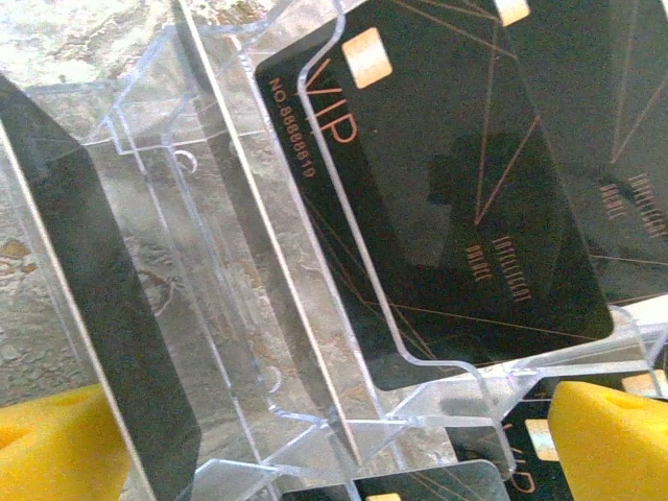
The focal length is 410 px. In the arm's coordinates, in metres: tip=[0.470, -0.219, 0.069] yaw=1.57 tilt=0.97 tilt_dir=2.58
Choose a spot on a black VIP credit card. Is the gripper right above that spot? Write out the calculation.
Black VIP credit card: pixel (592, 57)
Going straight down, the gripper lands at: (250, 400)
Offset right in the picture ≈ 0.026 m
Offset up in the picture ≈ 0.072 m
Picture right, in the arm's axes = (cos(yaw), sin(yaw)) = (cos(1.57), sin(1.57)) = (0.001, 1.000)
Picture up, in the arm's axes = (-sin(yaw), cos(yaw)) = (-1.000, 0.001)
Move = offset right · picture right + offset up · picture up = 0.026 · (0.001, 1.000) + 0.072 · (-1.000, 0.001) = (-0.072, 0.026) m
Goal = tip + move = (0.470, -0.219) + (-0.072, 0.026) = (0.398, -0.193) m
Length of the move = √((-0.072)² + 0.026²) = 0.077 m
Lined up (within 0.02 m)? 0.077 ≥ 0.02, so no
